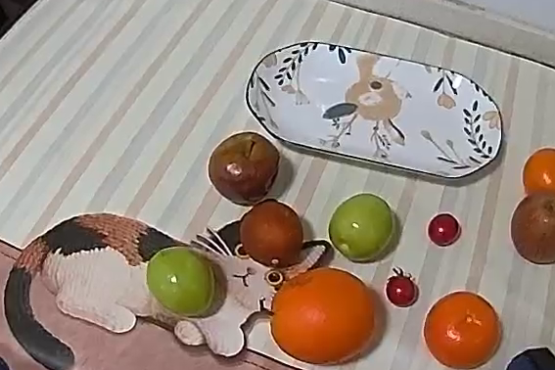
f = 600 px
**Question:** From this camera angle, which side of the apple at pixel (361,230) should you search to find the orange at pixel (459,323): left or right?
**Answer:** right

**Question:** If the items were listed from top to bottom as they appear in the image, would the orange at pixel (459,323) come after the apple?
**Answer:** yes

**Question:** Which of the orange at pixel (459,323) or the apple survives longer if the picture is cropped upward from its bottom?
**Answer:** the apple

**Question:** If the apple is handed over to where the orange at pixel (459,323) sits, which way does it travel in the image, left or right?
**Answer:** right

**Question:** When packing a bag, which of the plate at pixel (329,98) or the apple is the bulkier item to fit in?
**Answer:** the plate

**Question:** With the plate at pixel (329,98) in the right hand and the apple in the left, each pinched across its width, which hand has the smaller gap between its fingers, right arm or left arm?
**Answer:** left arm

